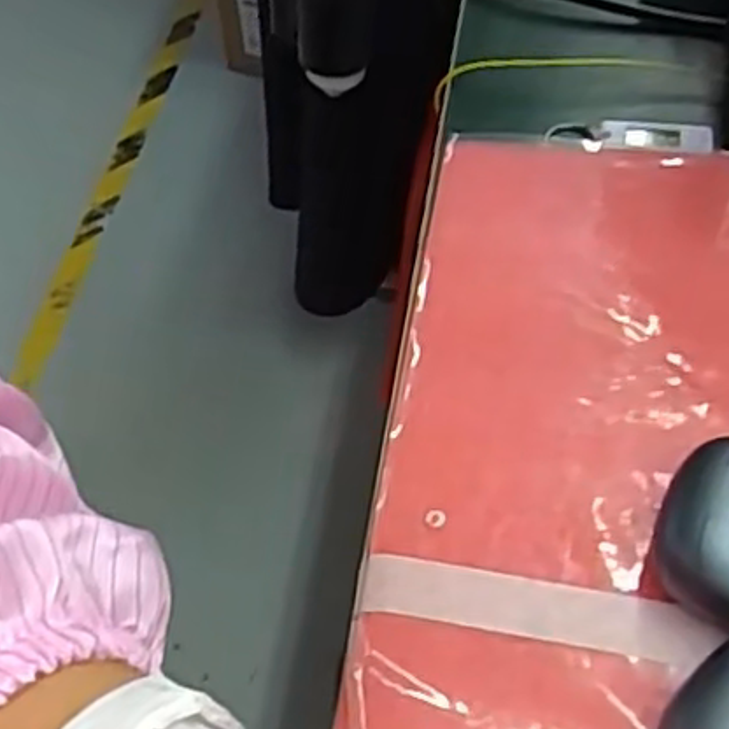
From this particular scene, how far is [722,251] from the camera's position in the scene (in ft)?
1.393

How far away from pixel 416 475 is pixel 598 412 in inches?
2.66

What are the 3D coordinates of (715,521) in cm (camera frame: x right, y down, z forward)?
(9.9, 4.4, 30.6)

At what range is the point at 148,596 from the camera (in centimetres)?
23.5

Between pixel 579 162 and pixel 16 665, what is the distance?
0.331 metres

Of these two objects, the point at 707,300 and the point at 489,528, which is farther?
the point at 707,300

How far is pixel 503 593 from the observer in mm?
327

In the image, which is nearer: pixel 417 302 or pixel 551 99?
pixel 417 302

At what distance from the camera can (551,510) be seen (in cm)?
34.2

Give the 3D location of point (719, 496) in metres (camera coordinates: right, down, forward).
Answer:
(0.101, 0.038, 0.310)

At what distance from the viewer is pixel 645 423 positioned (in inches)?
14.25

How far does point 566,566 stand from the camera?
329 mm

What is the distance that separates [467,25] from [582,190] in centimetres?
16.5

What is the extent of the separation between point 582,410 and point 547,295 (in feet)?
0.188

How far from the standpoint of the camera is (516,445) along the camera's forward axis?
1.175ft

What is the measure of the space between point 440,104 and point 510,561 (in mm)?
266

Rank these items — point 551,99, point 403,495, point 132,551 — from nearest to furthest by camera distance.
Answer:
point 132,551
point 403,495
point 551,99

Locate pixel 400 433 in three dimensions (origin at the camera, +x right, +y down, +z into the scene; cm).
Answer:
(1.2, 2.3, 36.3)

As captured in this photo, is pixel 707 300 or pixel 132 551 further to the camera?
pixel 707 300

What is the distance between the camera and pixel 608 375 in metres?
0.381

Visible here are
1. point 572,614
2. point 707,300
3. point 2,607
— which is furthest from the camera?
point 707,300

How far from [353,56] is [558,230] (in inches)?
6.51

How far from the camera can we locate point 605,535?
1.096 ft
